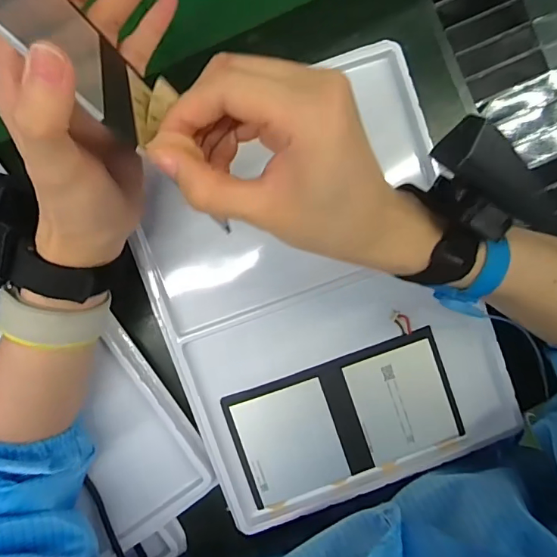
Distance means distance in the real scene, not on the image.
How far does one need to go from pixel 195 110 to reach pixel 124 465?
288mm

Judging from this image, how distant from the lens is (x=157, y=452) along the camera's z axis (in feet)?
1.19

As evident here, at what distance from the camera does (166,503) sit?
363 millimetres

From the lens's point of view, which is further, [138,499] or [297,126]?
[138,499]

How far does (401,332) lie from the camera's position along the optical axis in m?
0.36

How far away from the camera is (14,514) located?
28.6 cm

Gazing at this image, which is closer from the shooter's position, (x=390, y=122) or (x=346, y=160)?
(x=346, y=160)

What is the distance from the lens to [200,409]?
351 mm

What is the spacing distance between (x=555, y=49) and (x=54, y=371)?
458mm

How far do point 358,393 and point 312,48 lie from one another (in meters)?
0.28

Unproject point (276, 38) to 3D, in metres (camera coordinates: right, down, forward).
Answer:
(-0.002, -0.196, 0.373)

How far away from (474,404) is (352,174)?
0.815 ft

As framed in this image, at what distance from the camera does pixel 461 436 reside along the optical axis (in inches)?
14.44

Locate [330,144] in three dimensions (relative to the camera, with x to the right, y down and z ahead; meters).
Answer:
(0.022, -0.058, 0.198)

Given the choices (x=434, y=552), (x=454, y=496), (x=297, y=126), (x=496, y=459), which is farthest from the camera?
(x=496, y=459)

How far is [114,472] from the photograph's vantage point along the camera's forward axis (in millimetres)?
365

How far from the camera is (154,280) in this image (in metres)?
0.35

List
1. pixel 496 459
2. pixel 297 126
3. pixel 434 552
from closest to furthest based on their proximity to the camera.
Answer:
pixel 297 126, pixel 434 552, pixel 496 459

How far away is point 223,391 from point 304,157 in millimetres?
218

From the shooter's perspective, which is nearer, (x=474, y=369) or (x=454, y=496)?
(x=454, y=496)

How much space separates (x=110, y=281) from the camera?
1.181 ft

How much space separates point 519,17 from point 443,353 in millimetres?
290

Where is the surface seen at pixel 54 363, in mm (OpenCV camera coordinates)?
(-142, 54, 290)
